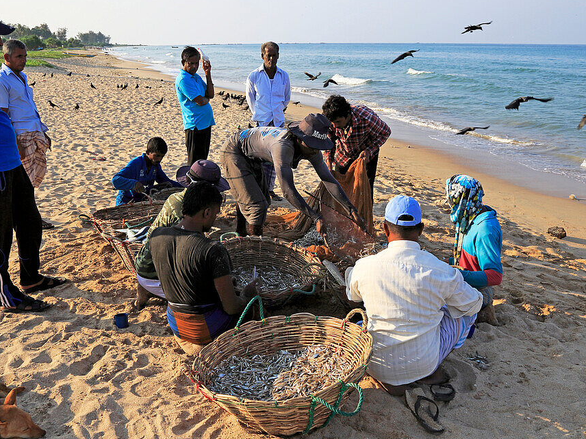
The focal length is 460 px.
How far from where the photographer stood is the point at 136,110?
47.3ft

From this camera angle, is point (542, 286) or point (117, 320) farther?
point (542, 286)

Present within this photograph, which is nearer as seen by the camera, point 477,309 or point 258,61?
point 477,309

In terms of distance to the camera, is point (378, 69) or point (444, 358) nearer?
point (444, 358)

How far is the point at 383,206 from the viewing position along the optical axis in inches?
253

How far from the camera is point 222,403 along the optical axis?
2313 mm

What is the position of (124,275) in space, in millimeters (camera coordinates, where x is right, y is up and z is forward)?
(-1573, -525, 4437)

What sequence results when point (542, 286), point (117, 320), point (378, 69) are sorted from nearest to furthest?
point (117, 320) < point (542, 286) < point (378, 69)

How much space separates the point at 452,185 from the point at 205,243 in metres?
1.80

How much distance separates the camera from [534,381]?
3.00 m

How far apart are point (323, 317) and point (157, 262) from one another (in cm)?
113

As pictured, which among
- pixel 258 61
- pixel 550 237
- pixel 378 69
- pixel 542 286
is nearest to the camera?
pixel 542 286

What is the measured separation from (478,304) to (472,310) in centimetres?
5

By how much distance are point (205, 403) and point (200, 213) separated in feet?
3.86

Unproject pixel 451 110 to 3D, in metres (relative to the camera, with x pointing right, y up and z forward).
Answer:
(6.09, 4.18, 17.66)

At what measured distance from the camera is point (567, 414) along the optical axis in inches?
106

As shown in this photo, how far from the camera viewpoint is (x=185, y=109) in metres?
5.57

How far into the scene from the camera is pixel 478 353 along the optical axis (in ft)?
10.8

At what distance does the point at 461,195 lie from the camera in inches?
130

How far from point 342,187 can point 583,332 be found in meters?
2.52

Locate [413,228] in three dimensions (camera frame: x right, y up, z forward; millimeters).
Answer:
(681, -52, 2579)

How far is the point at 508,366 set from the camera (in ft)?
10.3

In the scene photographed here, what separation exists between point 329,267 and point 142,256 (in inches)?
54.3
